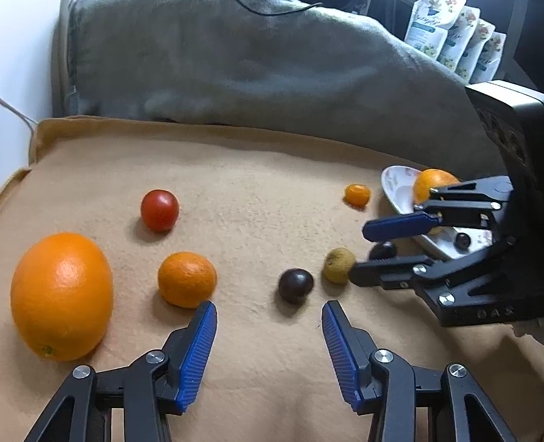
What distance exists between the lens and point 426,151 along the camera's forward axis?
1.182ft

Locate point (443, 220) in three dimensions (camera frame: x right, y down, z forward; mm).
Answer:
(127, -3, 163)

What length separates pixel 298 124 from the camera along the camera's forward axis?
0.305m

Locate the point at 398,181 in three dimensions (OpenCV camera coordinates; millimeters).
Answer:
(158, -52, 296)

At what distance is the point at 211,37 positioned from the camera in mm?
226

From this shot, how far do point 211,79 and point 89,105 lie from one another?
0.162 m

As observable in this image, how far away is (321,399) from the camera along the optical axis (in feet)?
0.394

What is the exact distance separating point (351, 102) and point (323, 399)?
30.6 centimetres

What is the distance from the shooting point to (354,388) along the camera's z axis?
63 mm

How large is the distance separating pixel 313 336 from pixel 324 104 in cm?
25.3

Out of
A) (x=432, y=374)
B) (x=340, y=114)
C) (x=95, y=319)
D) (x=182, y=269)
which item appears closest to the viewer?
(x=432, y=374)

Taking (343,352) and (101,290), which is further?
(101,290)

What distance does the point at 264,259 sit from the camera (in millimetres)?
190

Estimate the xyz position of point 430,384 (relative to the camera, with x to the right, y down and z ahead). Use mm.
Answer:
(50, 50, 58)

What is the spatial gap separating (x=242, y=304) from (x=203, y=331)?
0.224 ft

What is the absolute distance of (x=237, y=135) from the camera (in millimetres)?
304

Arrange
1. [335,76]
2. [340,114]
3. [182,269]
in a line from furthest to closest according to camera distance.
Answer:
[340,114] → [335,76] → [182,269]

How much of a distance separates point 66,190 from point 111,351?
0.555ft

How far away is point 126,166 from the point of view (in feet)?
0.770

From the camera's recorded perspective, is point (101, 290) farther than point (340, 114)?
No

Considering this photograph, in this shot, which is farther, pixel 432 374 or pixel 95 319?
pixel 95 319

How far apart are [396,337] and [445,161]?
14.23 inches

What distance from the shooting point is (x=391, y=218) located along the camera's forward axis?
181 millimetres
